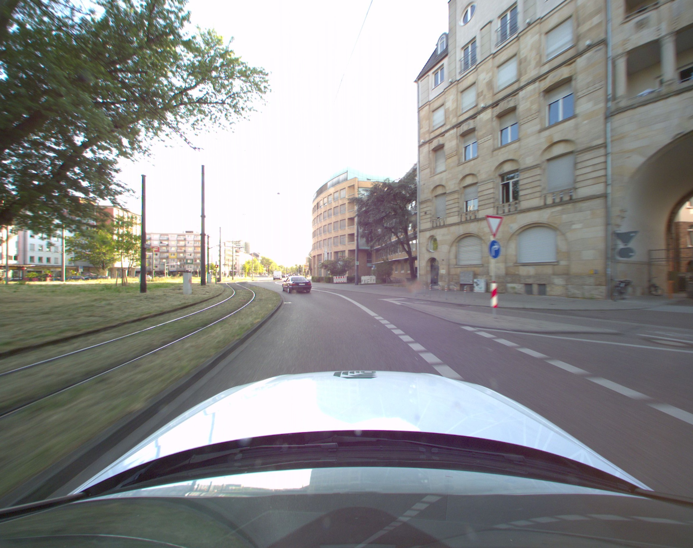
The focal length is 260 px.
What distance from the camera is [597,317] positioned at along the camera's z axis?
8.71 metres

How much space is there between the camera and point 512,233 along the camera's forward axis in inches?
695

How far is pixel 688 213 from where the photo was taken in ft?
87.8

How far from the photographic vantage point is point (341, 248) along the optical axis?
59682 millimetres

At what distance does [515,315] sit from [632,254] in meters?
12.6

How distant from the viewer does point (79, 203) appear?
10.8 meters

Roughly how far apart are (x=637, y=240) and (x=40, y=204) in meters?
29.7

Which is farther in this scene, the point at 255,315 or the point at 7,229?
the point at 7,229

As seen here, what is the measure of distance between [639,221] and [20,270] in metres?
104

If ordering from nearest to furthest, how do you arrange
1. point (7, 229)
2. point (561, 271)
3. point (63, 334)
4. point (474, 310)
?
point (63, 334), point (474, 310), point (7, 229), point (561, 271)

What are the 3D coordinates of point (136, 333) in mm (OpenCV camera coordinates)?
(-5314, 1481, 6412)

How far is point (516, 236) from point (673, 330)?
1187 cm

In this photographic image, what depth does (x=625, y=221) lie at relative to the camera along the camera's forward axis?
14.6m

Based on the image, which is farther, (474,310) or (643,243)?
(643,243)

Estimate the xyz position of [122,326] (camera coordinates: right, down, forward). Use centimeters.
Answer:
(-629, 147, 714)

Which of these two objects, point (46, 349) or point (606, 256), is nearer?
point (46, 349)

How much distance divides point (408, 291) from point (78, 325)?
1873cm

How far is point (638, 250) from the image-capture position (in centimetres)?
1571

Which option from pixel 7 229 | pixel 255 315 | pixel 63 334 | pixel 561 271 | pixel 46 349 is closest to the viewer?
pixel 46 349

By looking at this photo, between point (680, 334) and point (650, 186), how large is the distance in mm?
15127

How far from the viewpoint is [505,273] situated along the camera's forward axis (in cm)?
1804

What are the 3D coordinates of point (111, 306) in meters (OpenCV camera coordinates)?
(-8.57, 1.21, 9.28)

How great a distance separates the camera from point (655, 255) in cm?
1781
